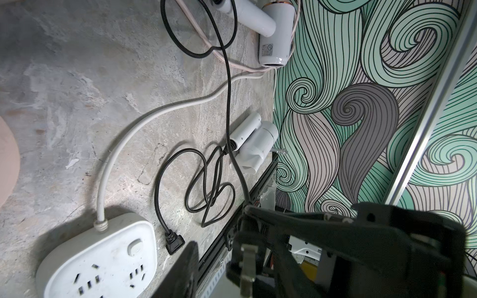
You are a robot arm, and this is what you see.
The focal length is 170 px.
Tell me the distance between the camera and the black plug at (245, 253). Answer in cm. Approximately 9.3 centimeters
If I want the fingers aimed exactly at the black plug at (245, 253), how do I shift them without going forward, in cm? Right by 0.6 centimeters, down by 0.1 centimeters
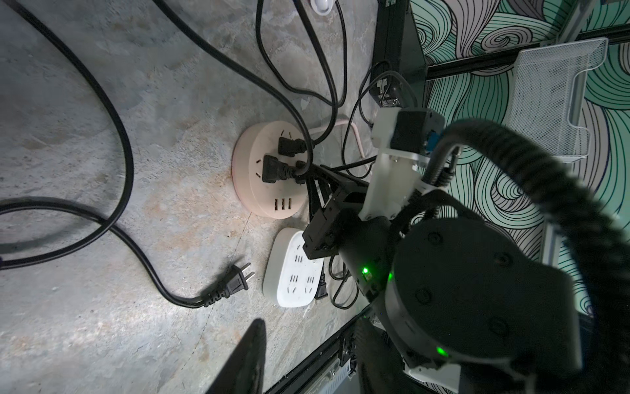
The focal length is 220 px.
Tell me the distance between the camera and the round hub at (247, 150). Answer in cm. Approximately 23.0 centimeters
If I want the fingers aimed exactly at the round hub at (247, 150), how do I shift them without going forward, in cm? Left by 6.6 centimeters, up by 2.8 centimeters
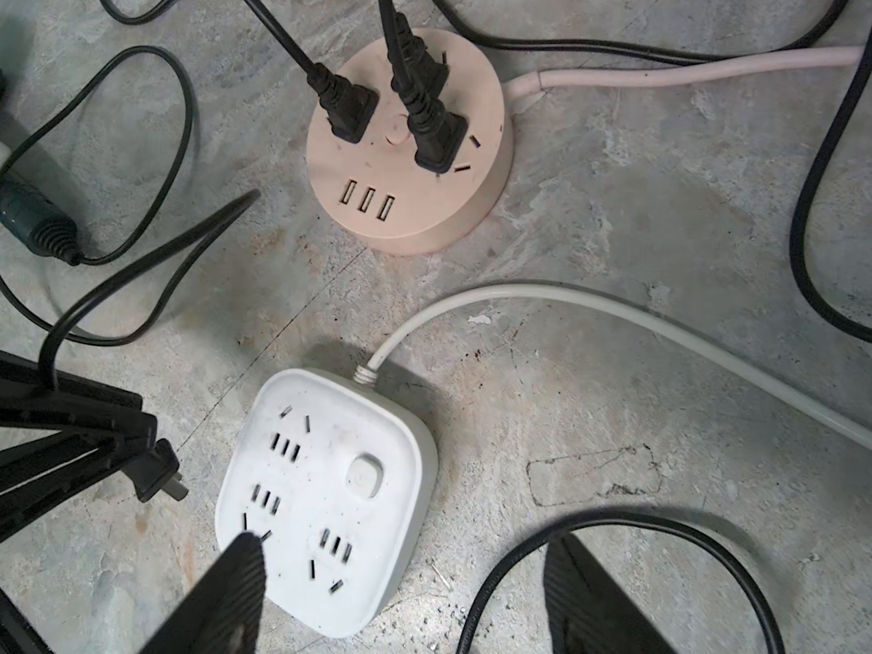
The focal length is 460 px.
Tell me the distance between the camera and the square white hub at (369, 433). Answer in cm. Approximately 21.6 centimeters
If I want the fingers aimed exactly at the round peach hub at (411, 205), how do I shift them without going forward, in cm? Right by 0.6 centimeters, up by 2.4 centimeters
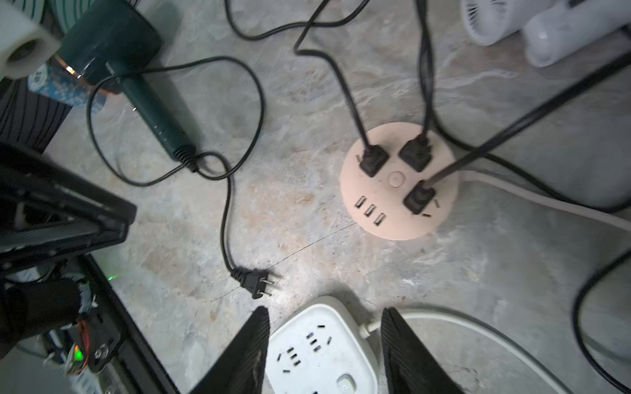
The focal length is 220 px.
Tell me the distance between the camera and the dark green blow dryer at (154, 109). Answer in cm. Approximately 29.7 centimeters
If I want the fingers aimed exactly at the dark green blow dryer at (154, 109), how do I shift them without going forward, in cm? Left by 22.7 centimeters, up by 5.1 centimeters
